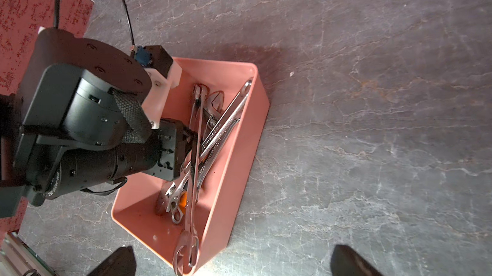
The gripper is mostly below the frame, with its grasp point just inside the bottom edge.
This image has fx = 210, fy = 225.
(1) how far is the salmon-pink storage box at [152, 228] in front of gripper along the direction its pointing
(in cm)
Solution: 15.2
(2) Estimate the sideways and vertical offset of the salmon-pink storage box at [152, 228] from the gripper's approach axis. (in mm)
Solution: 110 to the left, 150 down
